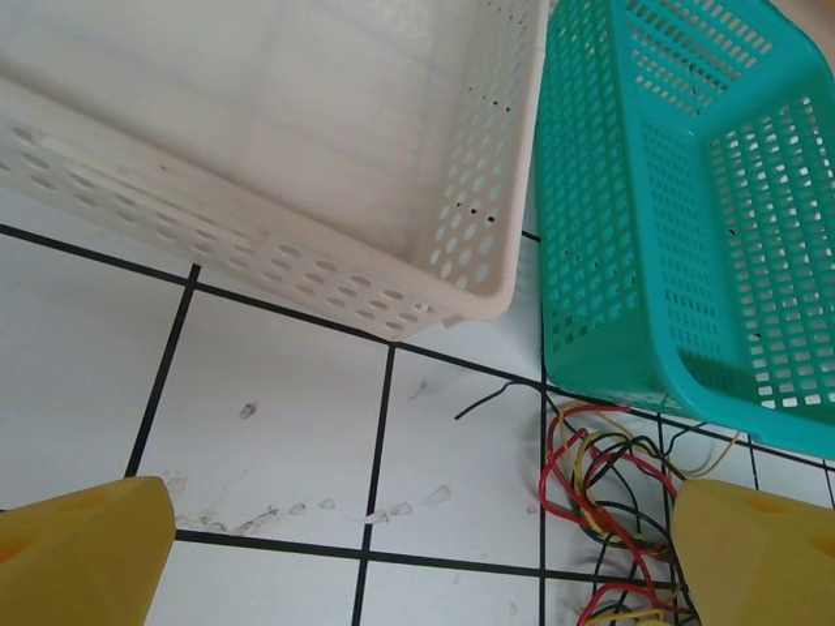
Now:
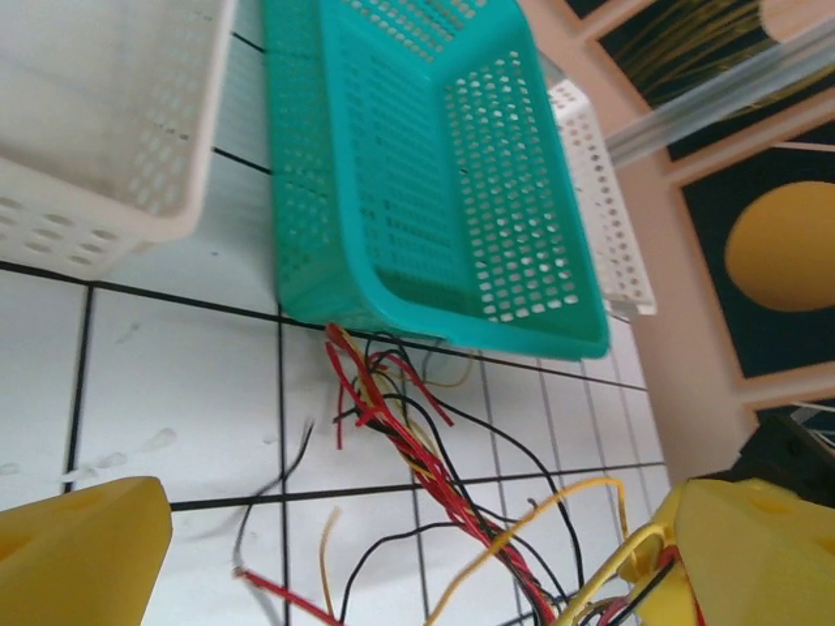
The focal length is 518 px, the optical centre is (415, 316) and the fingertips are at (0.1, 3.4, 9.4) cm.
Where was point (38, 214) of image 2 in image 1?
[379, 289]
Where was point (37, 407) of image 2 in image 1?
[349, 454]
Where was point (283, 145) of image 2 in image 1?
[556, 214]
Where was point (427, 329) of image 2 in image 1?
[731, 422]
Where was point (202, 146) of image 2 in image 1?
[515, 228]
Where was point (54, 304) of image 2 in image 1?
[367, 362]
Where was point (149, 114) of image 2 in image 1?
[447, 192]
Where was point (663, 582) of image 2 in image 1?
out of view
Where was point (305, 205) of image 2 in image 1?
[585, 275]
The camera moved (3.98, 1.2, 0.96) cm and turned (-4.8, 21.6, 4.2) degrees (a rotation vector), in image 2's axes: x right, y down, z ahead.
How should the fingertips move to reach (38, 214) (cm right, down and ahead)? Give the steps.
In image 1: (379, 289)
Lens distortion: small
Without the rotation = (379, 289) rotated by (4.8, -21.6, -4.2) degrees = (162, 250)
Parallax in x = 162 − 38 = 124 px
Pixels from centre = 162 − 415 = -253 px
Depth = (focal length × move right − pixels from centre × move ahead) ÷ parallax = (518 × 3.98 − (-253) × 0.96) ÷ 124 = (2061.64 − (-242.88)) ÷ 124 = 2304.52 ÷ 124 = 18.6 cm
Right of the camera = (x − centre x) × depth ÷ focal length = (38 − 415) × 18.6 ÷ 518 = -13.5 cm
Down from the camera = (y − centre y) × depth ÷ focal length = (214 − 316) × 18.6 ÷ 518 = -3.7 cm
From the fingertips = (right, down, depth) − fingertips = (-13.5, -3.7, 18.6) − (0.1, 3.4, 9.4) = (-13.6, -7.1, 9.2) cm
Between the fingers? no
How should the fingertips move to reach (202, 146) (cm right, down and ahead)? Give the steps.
In image 1: (515, 228)
Lens distortion: small
Without the rotation = (515, 228) rotated by (4.8, -21.6, -4.2) degrees = (309, 182)
Parallax in x = 309 − 202 = 107 px
Pixels from centre = 309 − 415 = -106 px
Depth = (focal length × move right − pixels from centre × move ahead) ÷ parallax = (518 × 3.98 − (-106) × 0.96) ÷ 107 = (2061.64 − (-101.76)) ÷ 107 = 2163.4 ÷ 107 = 20.2 cm
Right of the camera = (x − centre x) × depth ÷ focal length = (202 − 415) × 20.2 ÷ 518 = -8.3 cm
Down from the camera = (y − centre y) × depth ÷ focal length = (146 − 316) × 20.2 ÷ 518 = -6.6 cm
From the fingertips = (right, down, depth) − fingertips = (-8.3, -6.6, 20.2) − (0.1, 3.4, 9.4) = (-8.4, -10.0, 10.8) cm
Between the fingers? no
